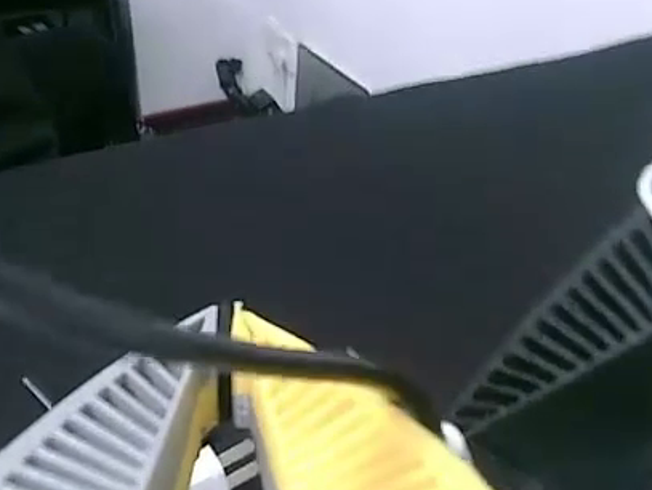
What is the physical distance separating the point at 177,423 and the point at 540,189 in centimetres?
39.9

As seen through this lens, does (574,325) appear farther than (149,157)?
No

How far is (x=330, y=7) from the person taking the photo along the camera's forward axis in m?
1.28

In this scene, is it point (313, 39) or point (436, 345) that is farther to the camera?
point (313, 39)

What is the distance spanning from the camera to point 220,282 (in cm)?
38.0

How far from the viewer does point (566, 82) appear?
0.58 metres

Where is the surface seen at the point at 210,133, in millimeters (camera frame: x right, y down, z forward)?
(-81, -78, 505)

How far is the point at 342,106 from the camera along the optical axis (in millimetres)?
541

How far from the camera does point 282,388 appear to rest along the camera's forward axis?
0.341 ft

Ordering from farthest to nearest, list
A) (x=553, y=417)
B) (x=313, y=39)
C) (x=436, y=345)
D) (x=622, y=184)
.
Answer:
(x=313, y=39) > (x=622, y=184) > (x=436, y=345) > (x=553, y=417)

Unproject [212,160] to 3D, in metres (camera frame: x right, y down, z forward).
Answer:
(-0.075, -0.056, 0.476)

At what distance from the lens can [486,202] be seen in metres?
0.45

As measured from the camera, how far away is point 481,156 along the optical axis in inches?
19.37

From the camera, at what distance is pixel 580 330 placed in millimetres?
113

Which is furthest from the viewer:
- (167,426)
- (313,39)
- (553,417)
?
(313,39)

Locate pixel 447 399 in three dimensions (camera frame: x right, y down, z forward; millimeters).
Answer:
(52, 66, 327)

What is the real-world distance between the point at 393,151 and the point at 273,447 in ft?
1.35

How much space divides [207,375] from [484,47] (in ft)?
3.12

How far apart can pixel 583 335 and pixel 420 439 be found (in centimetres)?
3.5

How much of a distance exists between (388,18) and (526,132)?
69.0 centimetres

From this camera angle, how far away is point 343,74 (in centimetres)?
130.4

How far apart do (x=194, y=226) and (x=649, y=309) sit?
337 millimetres

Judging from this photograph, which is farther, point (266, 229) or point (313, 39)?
point (313, 39)
